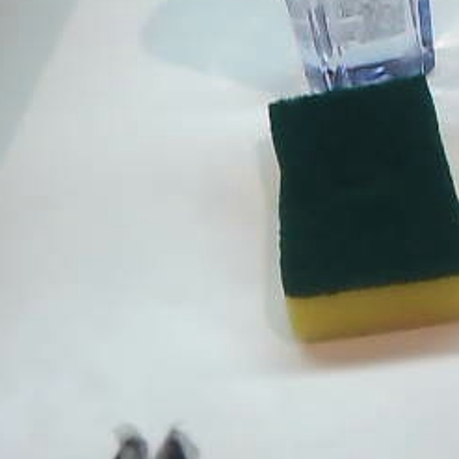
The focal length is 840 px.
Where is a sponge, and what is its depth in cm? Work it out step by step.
Pixel: (378, 242)
Opposite edges: (280, 224), (456, 195)
Apparent size = sqrt((456 - 280)^2 + (224 - 195)^2) = 178 px
Physical size: about 6.6 cm
Depth = focal length * physical size / apparent size = 840 * 6.6 / 178 = 31.1 cm
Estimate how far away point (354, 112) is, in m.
0.349
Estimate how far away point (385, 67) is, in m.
0.373
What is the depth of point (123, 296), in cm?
34.8
